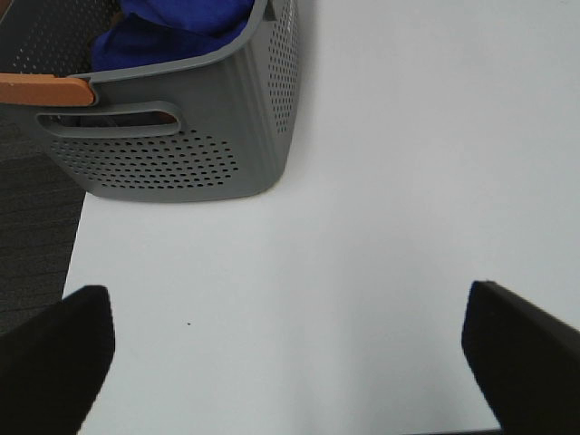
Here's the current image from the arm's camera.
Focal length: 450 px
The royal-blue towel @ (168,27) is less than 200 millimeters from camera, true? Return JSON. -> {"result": false}
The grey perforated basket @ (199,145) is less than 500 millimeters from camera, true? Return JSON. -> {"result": true}
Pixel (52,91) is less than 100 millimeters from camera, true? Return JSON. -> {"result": false}
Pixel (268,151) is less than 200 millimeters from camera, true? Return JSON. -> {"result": false}
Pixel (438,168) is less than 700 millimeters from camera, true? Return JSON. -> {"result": true}
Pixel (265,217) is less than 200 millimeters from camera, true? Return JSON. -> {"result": false}
